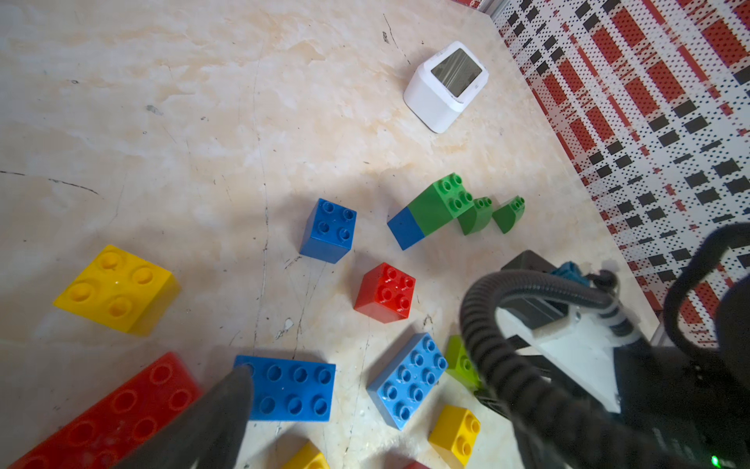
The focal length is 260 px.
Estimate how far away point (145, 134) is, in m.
0.195
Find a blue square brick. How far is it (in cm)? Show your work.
Pixel: (329, 228)
Edge pixels: (321, 260), (337, 204)
Size in the image = sqrt((337 - 321)**2 + (260 - 204)**2) = 58 px
Physical size ~ 4.4 cm
Depth = focal length * physical size / size in the image = 260 * 4.4 / 58 = 19.7 cm
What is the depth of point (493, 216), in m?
0.356
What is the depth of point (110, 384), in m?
0.144
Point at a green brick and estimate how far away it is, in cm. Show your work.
Pixel: (443, 201)
Edge pixels: (414, 219), (463, 188)
Size in the image = sqrt((463 - 414)**2 + (219 - 188)**2) = 58 px
Physical size ~ 4.7 cm
Depth = focal length * physical size / size in the image = 260 * 4.7 / 58 = 21.1 cm
